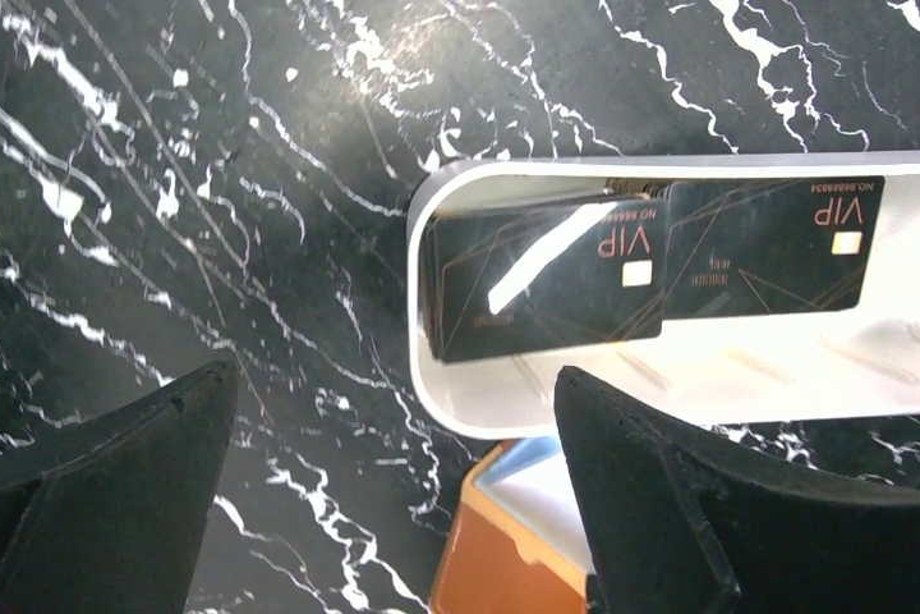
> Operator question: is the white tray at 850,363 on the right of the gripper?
yes
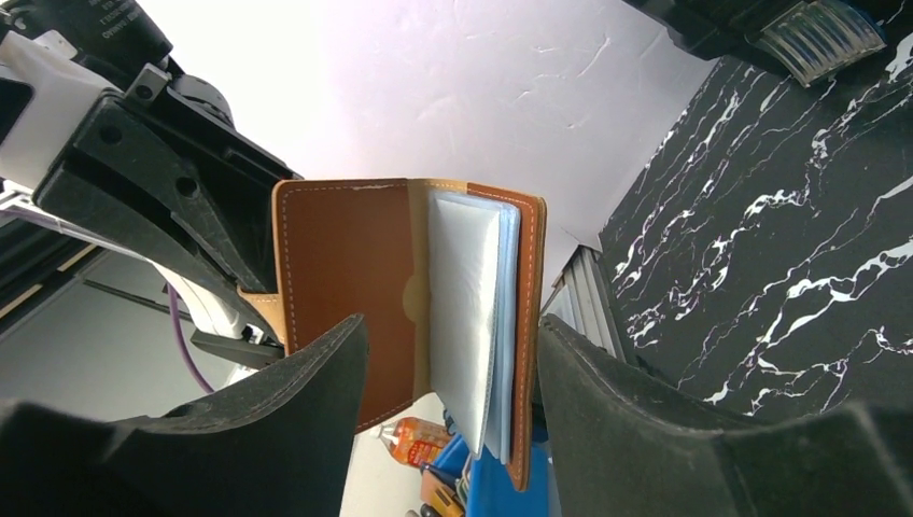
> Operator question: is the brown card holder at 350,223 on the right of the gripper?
no
